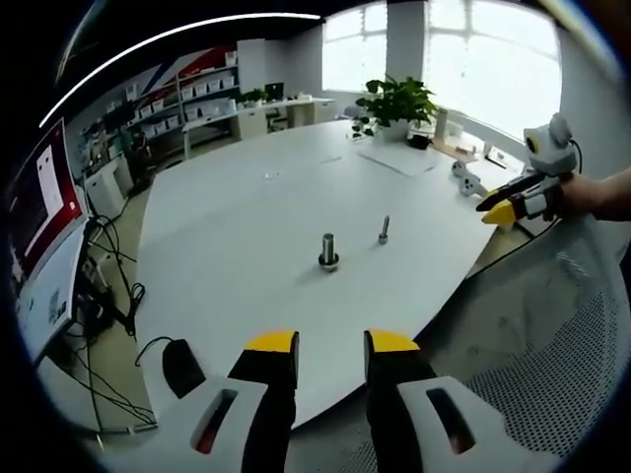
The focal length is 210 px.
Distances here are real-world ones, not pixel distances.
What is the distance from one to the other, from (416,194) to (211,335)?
1.933ft

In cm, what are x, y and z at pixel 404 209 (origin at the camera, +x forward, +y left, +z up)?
(49.4, -19.0, 7.5)

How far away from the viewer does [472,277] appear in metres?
0.339

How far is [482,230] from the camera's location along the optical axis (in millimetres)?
439

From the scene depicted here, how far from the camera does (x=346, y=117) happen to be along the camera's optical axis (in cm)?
296.9

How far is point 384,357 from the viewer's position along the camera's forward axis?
0.080 metres

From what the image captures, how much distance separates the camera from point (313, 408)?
0.636 ft

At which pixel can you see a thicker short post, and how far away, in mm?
[327,250], 332 mm

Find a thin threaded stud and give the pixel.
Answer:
(384, 229)

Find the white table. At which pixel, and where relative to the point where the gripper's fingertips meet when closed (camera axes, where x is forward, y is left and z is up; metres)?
[246, 207], offset (0.382, 0.208, 0.133)

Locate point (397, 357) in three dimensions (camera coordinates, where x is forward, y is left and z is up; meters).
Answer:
(0.078, -0.031, -0.052)

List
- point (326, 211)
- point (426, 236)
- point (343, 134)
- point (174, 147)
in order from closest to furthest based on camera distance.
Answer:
point (426, 236) < point (326, 211) < point (343, 134) < point (174, 147)

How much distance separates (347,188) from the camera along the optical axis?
567mm

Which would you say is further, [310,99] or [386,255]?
[310,99]

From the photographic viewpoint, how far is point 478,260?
0.380 meters

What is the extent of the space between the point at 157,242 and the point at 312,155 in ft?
2.052

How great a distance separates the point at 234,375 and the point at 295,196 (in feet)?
1.663

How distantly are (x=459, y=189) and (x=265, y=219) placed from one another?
23.58 inches

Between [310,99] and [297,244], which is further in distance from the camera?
[310,99]

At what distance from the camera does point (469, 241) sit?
0.406 meters

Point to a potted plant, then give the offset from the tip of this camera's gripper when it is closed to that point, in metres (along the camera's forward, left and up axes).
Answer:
(395, 104), offset (0.690, -0.326, 0.697)
